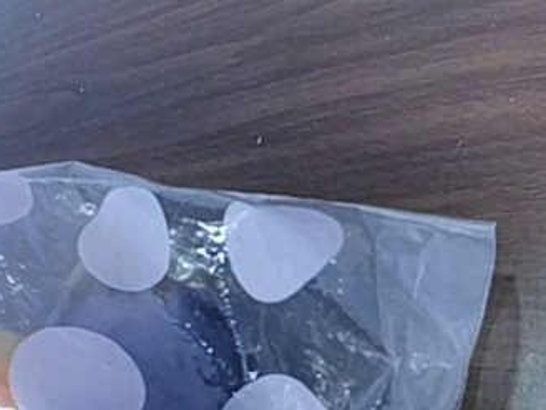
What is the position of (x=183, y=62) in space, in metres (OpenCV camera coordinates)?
(-0.045, -0.070, 0.270)

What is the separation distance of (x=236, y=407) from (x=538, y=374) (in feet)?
0.260

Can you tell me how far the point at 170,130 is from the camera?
25.2 cm

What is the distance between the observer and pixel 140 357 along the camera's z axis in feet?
0.405

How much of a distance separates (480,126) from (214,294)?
10.0 centimetres

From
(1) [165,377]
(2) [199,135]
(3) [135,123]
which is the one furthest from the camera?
(3) [135,123]

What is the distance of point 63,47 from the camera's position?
1.172 feet

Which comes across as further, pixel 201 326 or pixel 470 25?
pixel 470 25

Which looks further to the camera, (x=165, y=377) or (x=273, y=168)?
(x=273, y=168)

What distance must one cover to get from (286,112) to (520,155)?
0.093 m

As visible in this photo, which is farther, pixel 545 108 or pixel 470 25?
pixel 470 25

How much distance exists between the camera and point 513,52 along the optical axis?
0.578 ft

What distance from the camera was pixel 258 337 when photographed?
125mm

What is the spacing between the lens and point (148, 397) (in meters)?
0.117

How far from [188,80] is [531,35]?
0.509 ft

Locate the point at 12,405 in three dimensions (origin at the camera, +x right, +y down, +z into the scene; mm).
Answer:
(-62, 45, 116)

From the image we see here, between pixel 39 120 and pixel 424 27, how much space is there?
0.240 metres

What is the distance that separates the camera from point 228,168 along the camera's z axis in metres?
0.221

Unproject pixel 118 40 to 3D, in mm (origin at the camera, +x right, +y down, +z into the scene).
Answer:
(-92, -97, 317)

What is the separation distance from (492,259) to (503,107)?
0.173 ft

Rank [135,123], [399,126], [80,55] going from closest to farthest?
[399,126]
[135,123]
[80,55]

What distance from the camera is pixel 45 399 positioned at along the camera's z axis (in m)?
0.116

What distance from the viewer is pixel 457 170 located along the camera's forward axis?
0.169 meters
